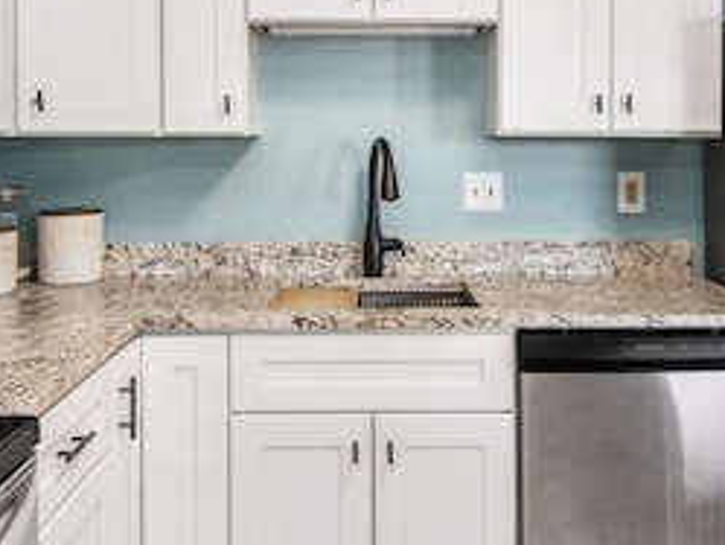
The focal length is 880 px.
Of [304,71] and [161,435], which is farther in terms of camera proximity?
[304,71]

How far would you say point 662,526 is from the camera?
2097 millimetres

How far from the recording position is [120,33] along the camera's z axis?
2229 millimetres

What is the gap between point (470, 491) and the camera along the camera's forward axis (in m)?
2.13

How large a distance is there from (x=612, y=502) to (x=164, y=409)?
1065 millimetres

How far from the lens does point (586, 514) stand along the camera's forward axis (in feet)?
6.91

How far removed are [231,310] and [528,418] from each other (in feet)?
2.43

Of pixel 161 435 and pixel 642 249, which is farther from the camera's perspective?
pixel 642 249

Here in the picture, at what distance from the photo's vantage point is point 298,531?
215 centimetres

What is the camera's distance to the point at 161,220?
2661 mm

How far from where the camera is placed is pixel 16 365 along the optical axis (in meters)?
1.60

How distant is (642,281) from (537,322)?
64cm

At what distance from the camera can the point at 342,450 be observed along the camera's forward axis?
2.12 meters

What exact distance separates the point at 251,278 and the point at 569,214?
97 cm

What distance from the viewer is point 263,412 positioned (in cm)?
212

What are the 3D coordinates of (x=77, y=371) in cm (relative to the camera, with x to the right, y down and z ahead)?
(-51, 17, 161)

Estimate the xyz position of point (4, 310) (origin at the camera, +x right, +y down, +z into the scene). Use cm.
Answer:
(-86, 8, 215)

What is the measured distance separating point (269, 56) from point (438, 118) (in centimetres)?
54

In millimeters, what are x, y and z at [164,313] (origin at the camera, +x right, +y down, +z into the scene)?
(-462, 86, 2093)

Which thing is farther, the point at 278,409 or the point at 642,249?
the point at 642,249

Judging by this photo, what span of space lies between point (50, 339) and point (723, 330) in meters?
1.49
